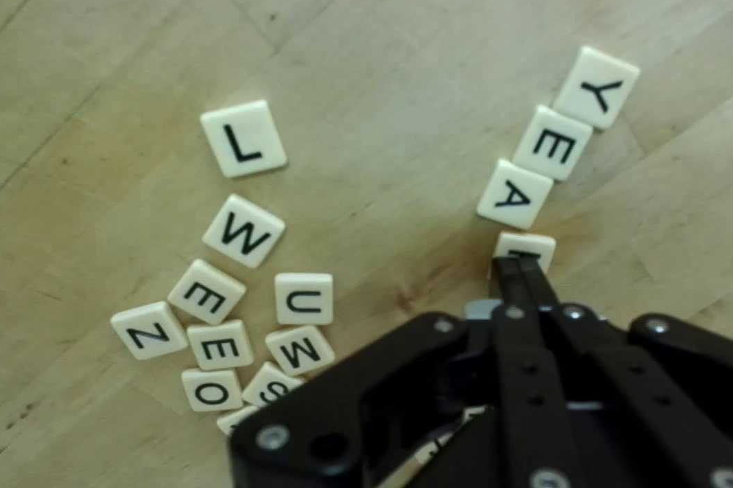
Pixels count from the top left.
Prompt: Which direction, right or left from the camera's perspective, does the half-hidden tile at (527, 244) travel if someone pushes it directly toward the letter tiles at (244, 231)?
Response: left

Prompt: With a horizontal ruler's zero at the left edge of the photo, which has the larger reading, the half-hidden tile at (527, 244) or the letter tiles at (244, 231)?
Response: the half-hidden tile

